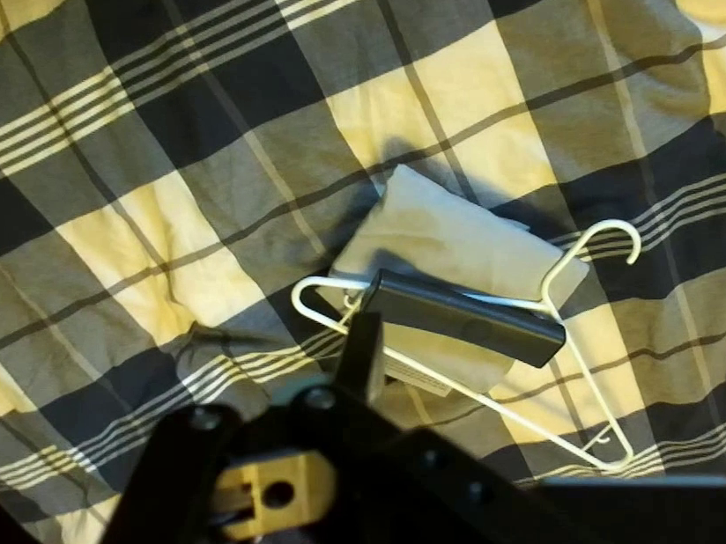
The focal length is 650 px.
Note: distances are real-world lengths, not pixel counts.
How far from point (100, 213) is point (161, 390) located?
0.218 meters

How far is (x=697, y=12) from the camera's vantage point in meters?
0.480

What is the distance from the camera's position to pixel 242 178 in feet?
1.963

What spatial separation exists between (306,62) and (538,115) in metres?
0.201

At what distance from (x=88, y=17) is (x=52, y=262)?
24.8cm

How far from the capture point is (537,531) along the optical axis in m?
0.074

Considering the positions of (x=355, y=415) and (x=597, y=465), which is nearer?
(x=355, y=415)

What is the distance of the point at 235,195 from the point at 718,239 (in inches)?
18.04

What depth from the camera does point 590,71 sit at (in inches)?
20.21

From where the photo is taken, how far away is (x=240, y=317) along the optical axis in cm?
68.0

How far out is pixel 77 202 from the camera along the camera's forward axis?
2.079ft

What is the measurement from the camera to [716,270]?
60.6 cm

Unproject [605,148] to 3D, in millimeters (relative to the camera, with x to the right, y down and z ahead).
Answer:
(212, -108, 545)

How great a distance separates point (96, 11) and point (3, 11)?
0.079 m

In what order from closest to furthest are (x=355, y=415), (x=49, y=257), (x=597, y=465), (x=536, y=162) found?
(x=355, y=415)
(x=536, y=162)
(x=49, y=257)
(x=597, y=465)

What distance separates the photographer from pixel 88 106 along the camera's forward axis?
0.583 meters

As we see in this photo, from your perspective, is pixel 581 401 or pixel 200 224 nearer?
pixel 200 224

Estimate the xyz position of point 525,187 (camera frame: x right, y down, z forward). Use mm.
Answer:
(149, -78, 579)

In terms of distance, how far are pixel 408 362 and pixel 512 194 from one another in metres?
0.192

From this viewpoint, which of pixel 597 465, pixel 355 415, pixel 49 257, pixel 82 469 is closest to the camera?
pixel 355 415

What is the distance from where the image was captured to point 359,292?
0.592 m

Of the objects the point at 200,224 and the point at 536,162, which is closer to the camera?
the point at 536,162

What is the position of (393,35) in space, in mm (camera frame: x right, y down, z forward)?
(25, -190, 519)
